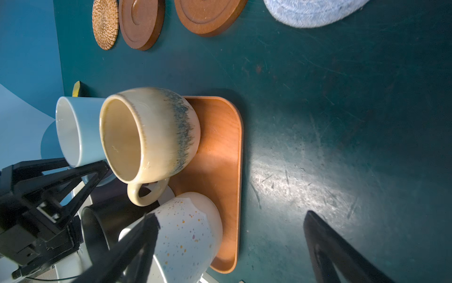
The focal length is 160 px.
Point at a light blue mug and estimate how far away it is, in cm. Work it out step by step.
Position in the image: (77, 112)
Edge pixels: (80, 97), (81, 165)
Size in pixels = √((81 − 80)² + (165 − 97)²) = 68 px
Physical size ≈ 7.7 cm
Depth = focal length × physical size ÷ size in pixels = 160 × 7.7 ÷ 68 = 18.1 cm
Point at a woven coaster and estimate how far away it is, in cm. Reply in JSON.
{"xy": [106, 22], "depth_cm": 31.3}
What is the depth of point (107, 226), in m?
0.18
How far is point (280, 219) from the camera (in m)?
0.17
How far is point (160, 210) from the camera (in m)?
0.18
